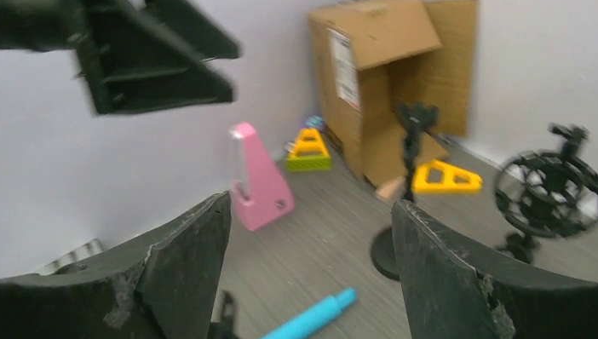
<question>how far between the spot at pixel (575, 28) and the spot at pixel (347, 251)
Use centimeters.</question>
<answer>around 51.3 cm</answer>
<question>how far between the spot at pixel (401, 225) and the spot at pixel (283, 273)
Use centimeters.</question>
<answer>around 53.8 cm</answer>
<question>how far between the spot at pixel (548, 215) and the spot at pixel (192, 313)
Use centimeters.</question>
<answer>around 35.8 cm</answer>
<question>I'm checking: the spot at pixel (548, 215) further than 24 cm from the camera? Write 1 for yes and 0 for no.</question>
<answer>1</answer>
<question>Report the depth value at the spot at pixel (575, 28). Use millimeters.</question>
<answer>around 541 mm</answer>
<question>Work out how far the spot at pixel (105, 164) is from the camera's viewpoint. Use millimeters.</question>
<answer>around 689 mm</answer>
